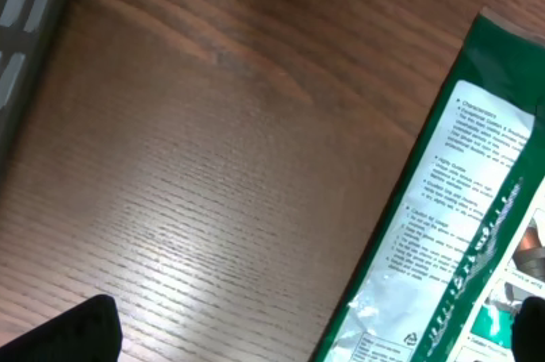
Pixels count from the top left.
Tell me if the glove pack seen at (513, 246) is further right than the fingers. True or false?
true
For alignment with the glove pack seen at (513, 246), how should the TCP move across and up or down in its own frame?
right 11.8 cm, down 8.4 cm
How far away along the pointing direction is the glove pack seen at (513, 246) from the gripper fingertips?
14.0 cm
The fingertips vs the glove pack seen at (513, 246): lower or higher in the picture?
lower
